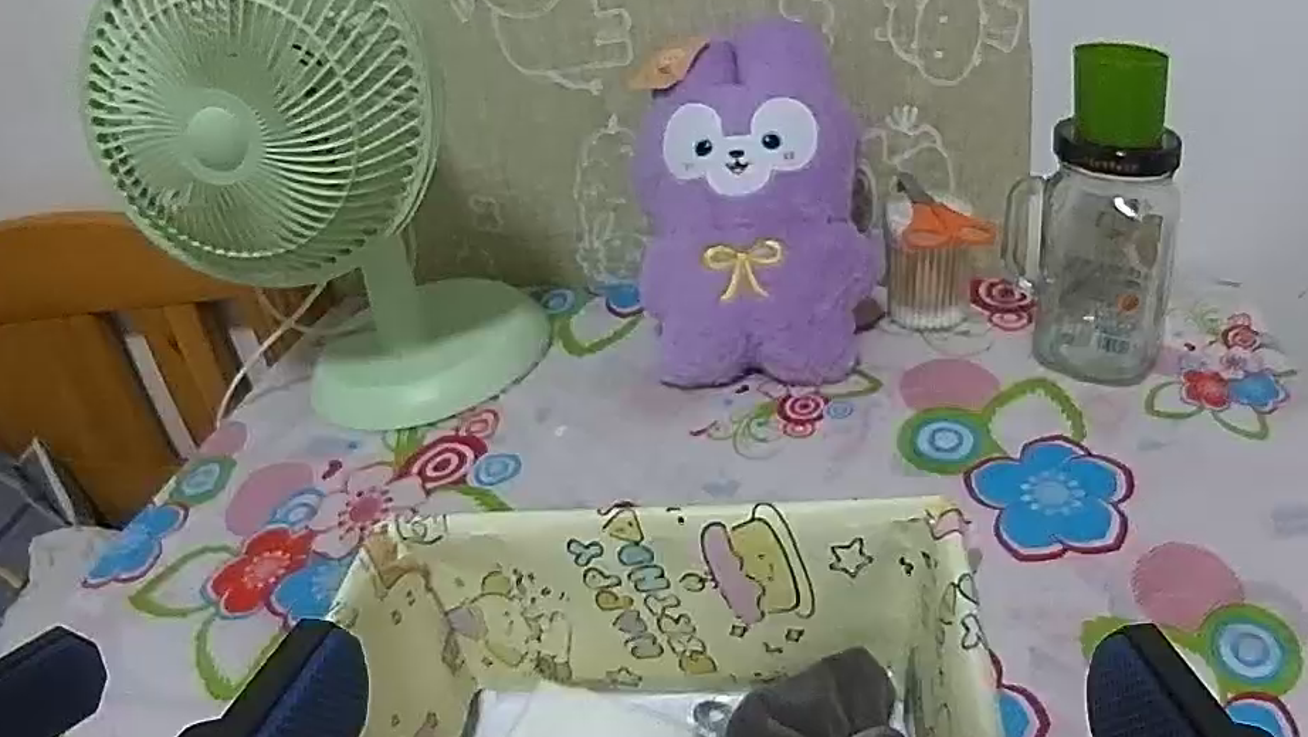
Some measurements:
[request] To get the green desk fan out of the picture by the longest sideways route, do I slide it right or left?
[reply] Right.
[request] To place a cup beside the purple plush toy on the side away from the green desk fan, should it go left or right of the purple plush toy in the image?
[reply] Right.
